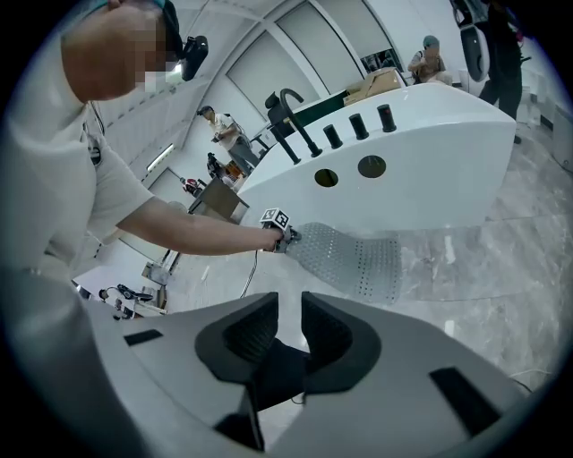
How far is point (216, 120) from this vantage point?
5.849ft

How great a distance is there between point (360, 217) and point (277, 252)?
0.52m

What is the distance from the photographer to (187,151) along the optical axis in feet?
14.05

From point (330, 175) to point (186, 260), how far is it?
3.94m

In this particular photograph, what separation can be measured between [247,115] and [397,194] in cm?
419.2

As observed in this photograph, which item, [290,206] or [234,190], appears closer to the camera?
[290,206]

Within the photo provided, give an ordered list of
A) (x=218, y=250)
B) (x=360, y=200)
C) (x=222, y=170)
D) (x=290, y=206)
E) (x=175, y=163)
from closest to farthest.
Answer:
(x=218, y=250)
(x=360, y=200)
(x=290, y=206)
(x=222, y=170)
(x=175, y=163)

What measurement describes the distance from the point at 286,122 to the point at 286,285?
1839 mm

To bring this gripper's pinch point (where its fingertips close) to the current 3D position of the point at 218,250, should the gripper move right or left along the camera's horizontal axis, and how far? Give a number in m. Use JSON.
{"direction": "left", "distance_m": 0.198}

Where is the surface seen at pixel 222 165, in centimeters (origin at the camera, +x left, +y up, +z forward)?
(204.3, 191.2, 365.3)

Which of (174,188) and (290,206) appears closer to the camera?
(290,206)

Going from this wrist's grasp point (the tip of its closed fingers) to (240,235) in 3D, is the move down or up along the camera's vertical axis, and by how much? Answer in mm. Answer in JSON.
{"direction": "up", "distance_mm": 33}

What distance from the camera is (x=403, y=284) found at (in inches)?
20.36

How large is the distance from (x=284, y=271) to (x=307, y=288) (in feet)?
0.85

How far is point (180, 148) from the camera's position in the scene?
162.88 inches

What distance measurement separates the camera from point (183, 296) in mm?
1998

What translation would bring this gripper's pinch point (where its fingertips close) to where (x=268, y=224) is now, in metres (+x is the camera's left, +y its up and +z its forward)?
(0.071, 0.067, 0.377)

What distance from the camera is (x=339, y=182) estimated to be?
0.57 meters

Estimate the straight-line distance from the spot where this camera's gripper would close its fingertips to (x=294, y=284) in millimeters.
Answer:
866

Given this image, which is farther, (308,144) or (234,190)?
(234,190)

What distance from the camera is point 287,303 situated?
848 millimetres

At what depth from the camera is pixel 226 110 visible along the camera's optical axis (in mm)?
2899

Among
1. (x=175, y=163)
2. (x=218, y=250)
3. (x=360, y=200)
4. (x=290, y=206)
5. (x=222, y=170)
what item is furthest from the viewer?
(x=175, y=163)

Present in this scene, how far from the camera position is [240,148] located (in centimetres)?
213.9

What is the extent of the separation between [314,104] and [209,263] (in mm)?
3377

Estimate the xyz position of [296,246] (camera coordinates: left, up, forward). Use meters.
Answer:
(-0.030, -0.077, 0.592)

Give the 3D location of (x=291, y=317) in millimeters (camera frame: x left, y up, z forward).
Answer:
(-9, -566, 781)
